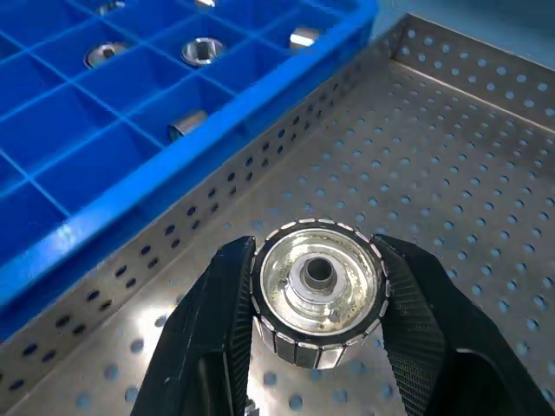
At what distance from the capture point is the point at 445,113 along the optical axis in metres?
0.293

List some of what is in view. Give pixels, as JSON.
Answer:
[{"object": "small ring-like metal roller", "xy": [318, 294]}]

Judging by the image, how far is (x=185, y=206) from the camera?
0.183 m

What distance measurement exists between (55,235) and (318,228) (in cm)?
11.3

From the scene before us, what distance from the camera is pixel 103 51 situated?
0.871 ft

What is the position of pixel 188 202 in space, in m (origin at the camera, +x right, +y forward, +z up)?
(-0.045, 0.184, 0.002)

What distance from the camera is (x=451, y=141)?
10.81 inches

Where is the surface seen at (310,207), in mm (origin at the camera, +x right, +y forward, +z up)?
(25, 233, 0)

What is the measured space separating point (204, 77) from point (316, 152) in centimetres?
9.6

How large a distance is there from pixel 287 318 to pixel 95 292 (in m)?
0.120

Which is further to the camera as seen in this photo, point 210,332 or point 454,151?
point 454,151

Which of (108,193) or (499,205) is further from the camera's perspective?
(499,205)

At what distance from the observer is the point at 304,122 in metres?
0.250

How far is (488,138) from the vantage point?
27.9 cm

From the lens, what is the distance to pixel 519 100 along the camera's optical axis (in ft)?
0.949

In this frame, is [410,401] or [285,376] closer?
[410,401]

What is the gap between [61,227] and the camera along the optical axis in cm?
14.3

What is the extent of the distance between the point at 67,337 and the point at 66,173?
0.289 feet
